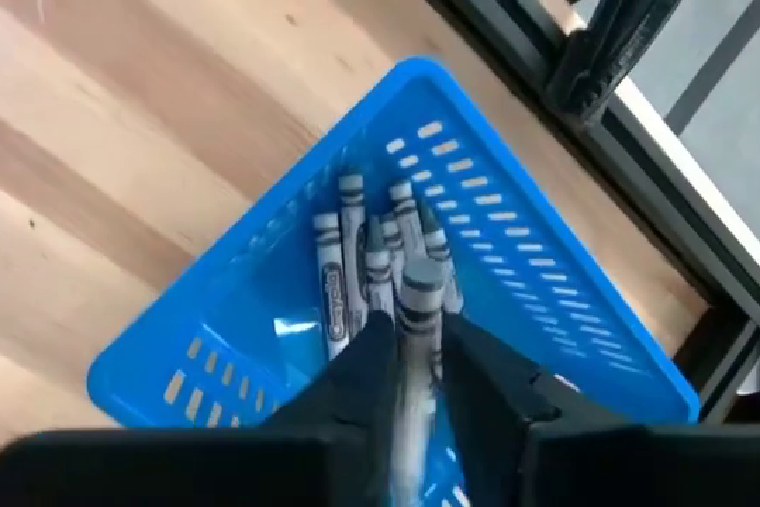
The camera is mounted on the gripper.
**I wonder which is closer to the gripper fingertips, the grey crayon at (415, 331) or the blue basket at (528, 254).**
That would be the grey crayon.

